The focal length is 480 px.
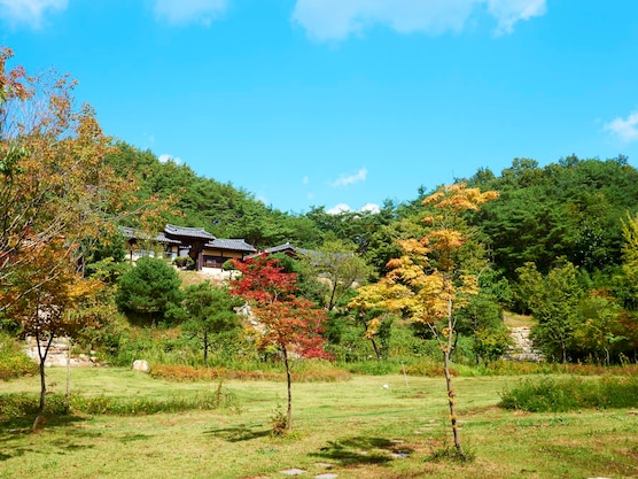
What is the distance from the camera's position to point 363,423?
33.1 feet

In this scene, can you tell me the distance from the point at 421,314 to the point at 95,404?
8578 millimetres

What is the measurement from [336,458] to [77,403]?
7647mm

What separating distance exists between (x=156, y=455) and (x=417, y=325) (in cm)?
2464

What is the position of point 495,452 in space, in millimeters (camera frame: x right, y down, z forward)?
(2573, 3103, 7077)

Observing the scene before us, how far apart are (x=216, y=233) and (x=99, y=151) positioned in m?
36.2

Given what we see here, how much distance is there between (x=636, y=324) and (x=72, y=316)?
72.5 ft

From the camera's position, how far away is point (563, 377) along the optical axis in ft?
58.7

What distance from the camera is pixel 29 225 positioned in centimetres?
761

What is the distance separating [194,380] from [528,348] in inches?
834

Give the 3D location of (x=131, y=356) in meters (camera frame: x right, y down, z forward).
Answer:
(-8.41, 5.24, 21.46)

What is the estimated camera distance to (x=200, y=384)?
1736 cm

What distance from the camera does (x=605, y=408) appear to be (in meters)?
10.8

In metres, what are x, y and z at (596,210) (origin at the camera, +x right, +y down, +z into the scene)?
(21.53, -2.23, 37.75)

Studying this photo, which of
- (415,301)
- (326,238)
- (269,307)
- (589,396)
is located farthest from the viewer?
(326,238)

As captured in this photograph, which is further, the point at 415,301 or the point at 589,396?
the point at 589,396

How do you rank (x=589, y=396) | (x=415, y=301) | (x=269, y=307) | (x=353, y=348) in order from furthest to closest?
(x=353, y=348) → (x=589, y=396) → (x=269, y=307) → (x=415, y=301)

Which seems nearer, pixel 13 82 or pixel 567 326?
pixel 13 82

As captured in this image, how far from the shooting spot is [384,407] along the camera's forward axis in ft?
41.9

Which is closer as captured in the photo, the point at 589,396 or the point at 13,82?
the point at 13,82

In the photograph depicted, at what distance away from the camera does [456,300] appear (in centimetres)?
799

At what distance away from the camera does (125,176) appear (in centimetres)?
1129

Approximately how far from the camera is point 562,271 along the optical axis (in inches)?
1056
